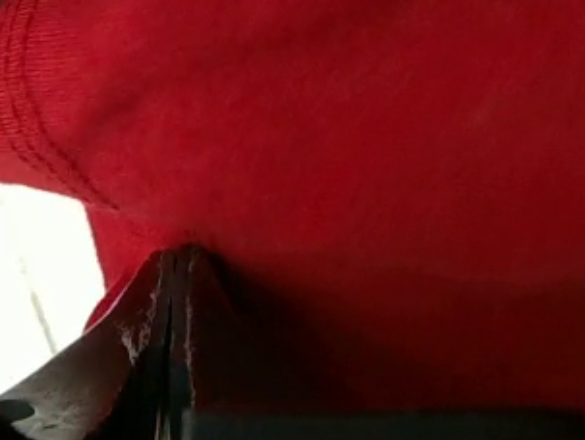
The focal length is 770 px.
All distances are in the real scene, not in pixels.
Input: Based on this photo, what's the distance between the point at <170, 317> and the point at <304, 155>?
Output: 30 mm
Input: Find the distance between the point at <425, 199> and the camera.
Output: 111 mm
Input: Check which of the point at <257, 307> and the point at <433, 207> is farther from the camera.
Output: the point at <257, 307>
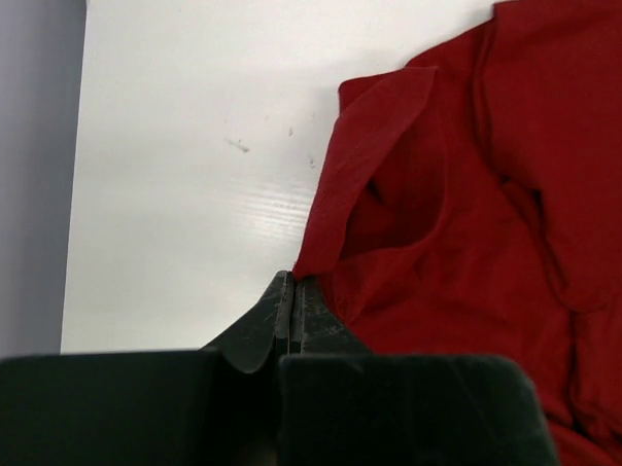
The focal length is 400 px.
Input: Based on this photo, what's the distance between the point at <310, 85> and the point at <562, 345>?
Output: 249 mm
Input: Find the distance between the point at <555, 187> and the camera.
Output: 250 mm
